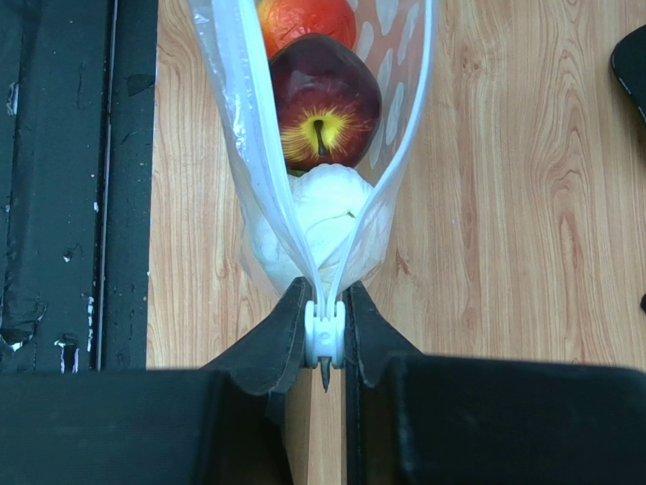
### Let me know the depth of the red-orange fruit @ (306, 15).
A: 109 millimetres
B: 194 millimetres
C: 61 millimetres
B

### Tell me the distance from the viewpoint to the spot at (553, 20).
A: 803 millimetres
B: 217 millimetres
C: 1543 millimetres
D: 418 millimetres
D

### What is the depth value of the spot at (164, 163)?
A: 543 millimetres
B: 355 millimetres
B

### 110 millimetres — is the dark purple-red fruit @ (325, 101) closer than that to the camera?
A: Yes
B: No
B

### Compute the norm of the vector from the white zipper slider @ (325, 339) to the red-orange fruit @ (306, 15).
A: 150 millimetres
B: 102 millimetres
A

### delta depth the spot at (589, 132) vs the spot at (302, 140)?
A: 232 millimetres
B: 124 millimetres
C: 67 millimetres
A

### Is the gap between the camera and the spot at (198, 255) smaller than 560 millimetres?
A: Yes
B: No
A

